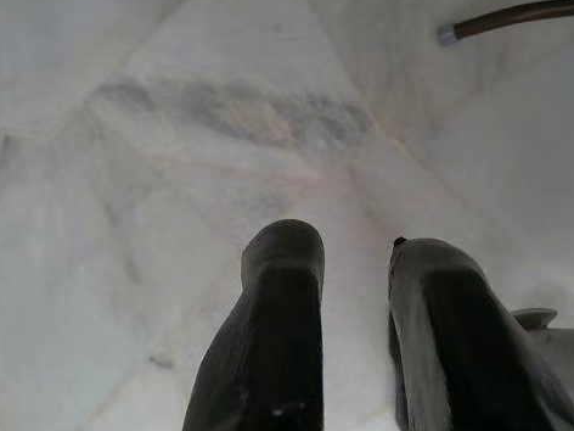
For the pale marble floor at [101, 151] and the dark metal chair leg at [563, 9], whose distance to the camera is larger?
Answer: pale marble floor
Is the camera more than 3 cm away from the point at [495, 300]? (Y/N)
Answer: Y
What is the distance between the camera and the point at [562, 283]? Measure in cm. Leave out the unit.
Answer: 63.3
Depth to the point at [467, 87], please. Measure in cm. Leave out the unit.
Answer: 66.6
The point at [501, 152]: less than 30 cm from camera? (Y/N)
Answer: N
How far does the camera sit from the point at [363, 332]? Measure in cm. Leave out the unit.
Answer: 65.6
